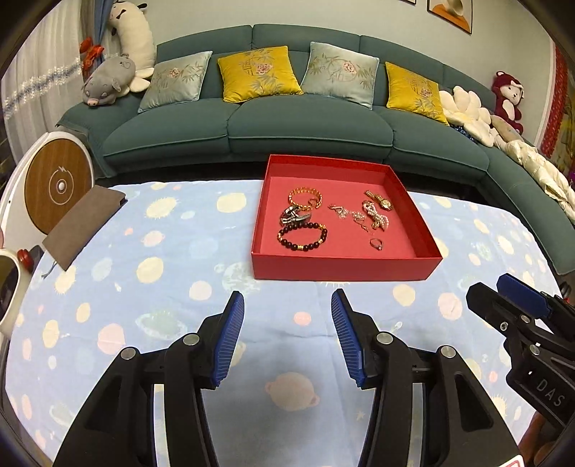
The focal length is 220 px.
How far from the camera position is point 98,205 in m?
0.33

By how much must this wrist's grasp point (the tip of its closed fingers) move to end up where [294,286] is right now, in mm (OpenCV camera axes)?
(7, 19, 133)

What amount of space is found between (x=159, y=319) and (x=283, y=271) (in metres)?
0.16

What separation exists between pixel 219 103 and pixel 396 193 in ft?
3.13

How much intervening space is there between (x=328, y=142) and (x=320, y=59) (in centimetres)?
64.3

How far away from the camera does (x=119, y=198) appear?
352 millimetres

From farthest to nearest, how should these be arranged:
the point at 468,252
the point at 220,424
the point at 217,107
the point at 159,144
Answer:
the point at 217,107 → the point at 159,144 → the point at 468,252 → the point at 220,424

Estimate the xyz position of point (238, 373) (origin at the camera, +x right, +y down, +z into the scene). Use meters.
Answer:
(-0.050, 0.131, 0.189)

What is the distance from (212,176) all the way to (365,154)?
0.78 metres

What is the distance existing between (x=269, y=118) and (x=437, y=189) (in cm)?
110.7

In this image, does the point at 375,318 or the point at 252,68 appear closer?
the point at 375,318

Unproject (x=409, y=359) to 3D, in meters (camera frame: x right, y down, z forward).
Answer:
(0.042, 0.041, 0.062)

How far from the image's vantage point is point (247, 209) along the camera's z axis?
35.6 cm

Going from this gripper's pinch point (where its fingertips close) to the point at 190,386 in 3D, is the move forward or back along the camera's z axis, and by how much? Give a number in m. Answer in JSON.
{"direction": "back", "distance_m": 0.078}

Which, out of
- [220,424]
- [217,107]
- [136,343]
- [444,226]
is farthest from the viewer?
[217,107]

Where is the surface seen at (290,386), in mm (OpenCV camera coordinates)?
(2, 140, 183)

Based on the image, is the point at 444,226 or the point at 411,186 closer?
the point at 444,226

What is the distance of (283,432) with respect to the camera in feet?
0.49

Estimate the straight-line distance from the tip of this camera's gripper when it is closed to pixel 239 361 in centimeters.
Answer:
12.0

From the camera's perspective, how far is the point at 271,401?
0.563 feet

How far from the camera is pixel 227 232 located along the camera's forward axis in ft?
1.05

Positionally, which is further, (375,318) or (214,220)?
(214,220)

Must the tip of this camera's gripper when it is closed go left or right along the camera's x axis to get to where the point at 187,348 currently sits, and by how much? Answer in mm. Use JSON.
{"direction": "left", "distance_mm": 37}

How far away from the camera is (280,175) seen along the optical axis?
418 millimetres

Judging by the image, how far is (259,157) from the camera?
0.91 m

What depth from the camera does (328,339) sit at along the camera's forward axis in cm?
21.8

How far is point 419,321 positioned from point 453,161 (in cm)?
100.8
